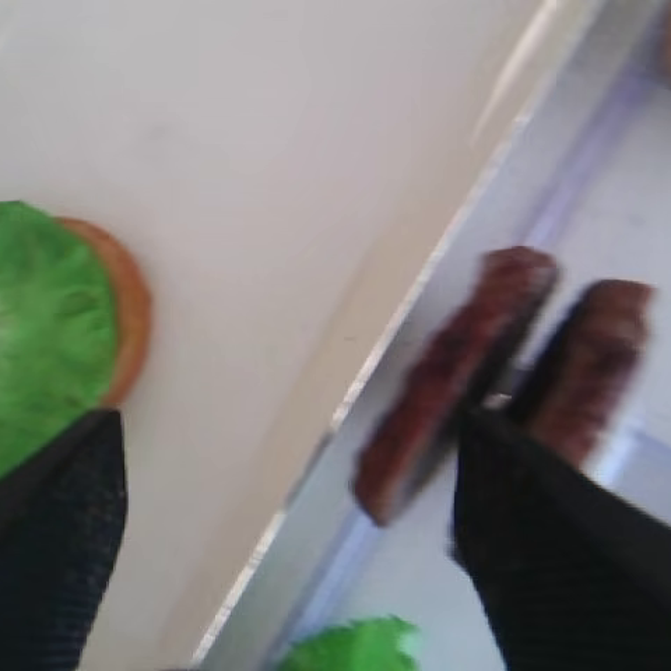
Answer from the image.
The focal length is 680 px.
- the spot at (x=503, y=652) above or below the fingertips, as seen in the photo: below
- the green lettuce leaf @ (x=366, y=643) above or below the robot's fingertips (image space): below
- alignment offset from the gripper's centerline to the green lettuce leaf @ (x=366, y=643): right 2 cm, then down 9 cm
